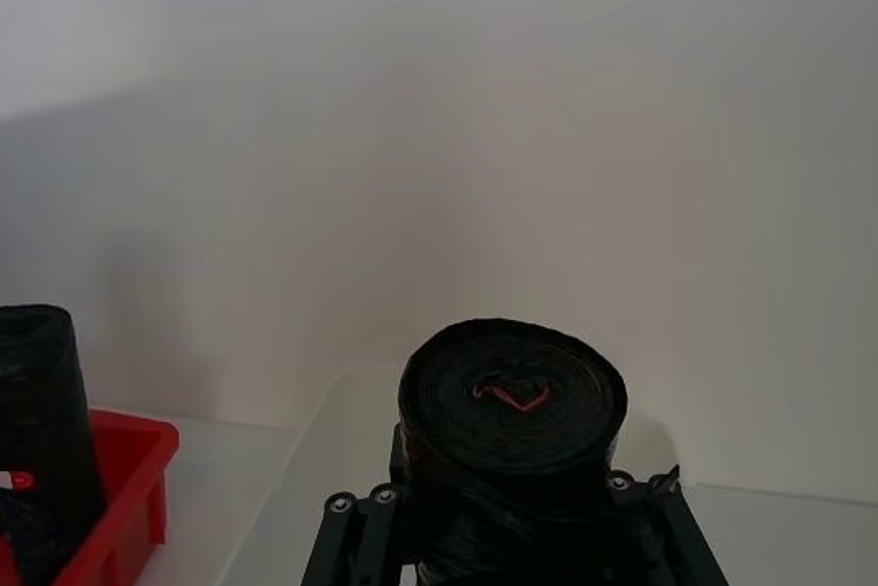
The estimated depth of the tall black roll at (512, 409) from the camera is thirteen centimetres.
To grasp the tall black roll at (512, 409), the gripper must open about four centimetres.
